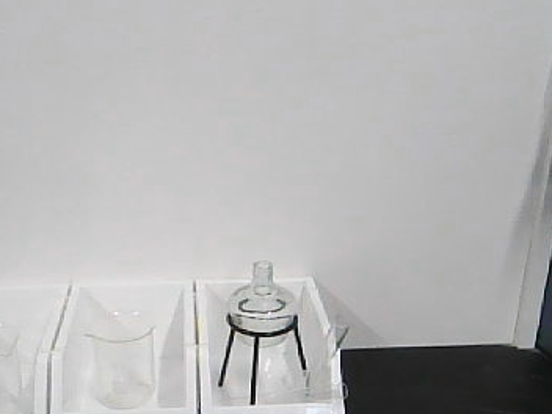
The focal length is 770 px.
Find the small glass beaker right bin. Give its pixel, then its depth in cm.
(323, 361), 83.9 cm
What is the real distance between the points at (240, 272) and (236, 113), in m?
0.204
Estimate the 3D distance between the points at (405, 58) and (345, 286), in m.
0.294
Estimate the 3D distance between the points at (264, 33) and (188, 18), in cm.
8.7
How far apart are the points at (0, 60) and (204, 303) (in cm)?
37.3
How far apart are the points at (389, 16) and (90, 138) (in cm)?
37.8
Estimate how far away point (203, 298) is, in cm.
98.2
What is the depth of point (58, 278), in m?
0.985
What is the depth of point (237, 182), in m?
0.954
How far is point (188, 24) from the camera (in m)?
0.875
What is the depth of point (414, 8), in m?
0.894
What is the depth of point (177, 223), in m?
0.973
